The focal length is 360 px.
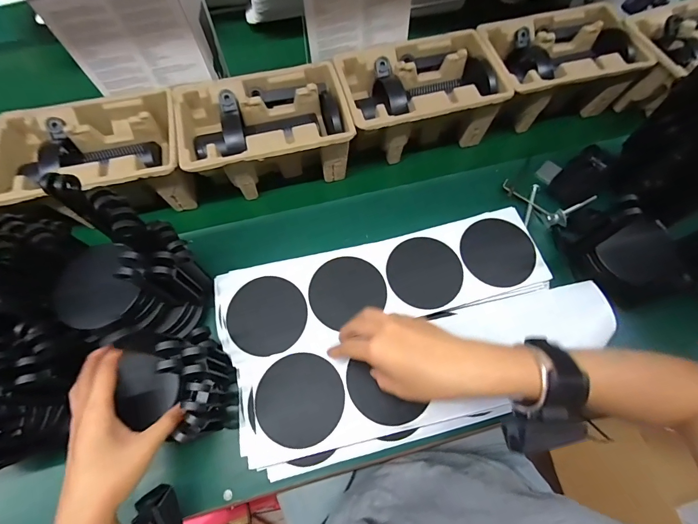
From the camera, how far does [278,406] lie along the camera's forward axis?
0.391m

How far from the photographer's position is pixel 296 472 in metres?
0.405

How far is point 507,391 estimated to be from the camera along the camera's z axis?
0.293 metres

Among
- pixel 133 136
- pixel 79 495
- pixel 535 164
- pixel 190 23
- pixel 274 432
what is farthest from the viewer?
pixel 535 164

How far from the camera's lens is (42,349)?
0.338 metres

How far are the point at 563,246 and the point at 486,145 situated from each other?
21.9 cm

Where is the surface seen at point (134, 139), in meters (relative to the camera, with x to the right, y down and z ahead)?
(-0.301, -0.171, 0.501)

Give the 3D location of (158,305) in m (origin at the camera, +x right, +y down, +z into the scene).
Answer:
(-0.219, 0.050, 0.411)

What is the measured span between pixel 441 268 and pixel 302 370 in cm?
21.0

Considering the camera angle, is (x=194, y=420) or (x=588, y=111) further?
(x=588, y=111)

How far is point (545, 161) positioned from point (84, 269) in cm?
65.7

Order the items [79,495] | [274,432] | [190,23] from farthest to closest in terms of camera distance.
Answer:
[190,23] > [274,432] > [79,495]

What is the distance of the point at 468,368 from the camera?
29.5cm

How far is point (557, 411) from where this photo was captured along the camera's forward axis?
309 millimetres

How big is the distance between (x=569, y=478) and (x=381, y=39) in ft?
2.789

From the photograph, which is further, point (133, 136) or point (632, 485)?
point (632, 485)

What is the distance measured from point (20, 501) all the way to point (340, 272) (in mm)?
446

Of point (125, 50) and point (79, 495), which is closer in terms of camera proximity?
point (79, 495)

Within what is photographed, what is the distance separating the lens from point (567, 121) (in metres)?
0.608

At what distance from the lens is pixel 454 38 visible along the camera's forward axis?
0.536 meters

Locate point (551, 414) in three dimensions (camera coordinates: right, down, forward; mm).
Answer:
(176, 132, 310)

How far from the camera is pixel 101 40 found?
0.425 meters

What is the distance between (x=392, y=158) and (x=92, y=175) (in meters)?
0.401
